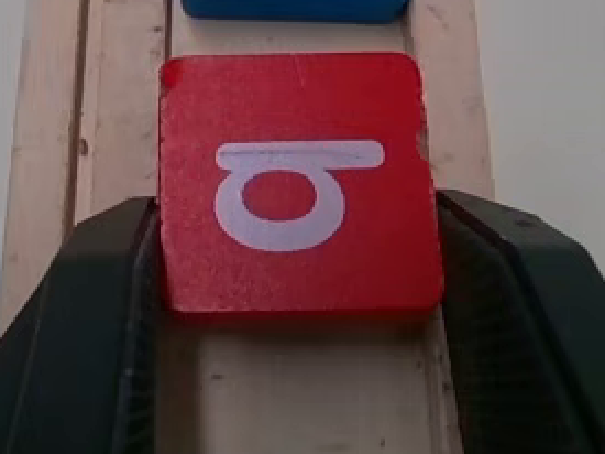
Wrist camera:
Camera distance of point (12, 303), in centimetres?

10cm.

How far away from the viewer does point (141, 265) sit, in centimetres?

8cm.

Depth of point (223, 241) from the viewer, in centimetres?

9cm.

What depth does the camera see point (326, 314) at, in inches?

4in.

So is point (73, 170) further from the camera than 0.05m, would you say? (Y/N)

Y.

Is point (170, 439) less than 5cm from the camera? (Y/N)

N.

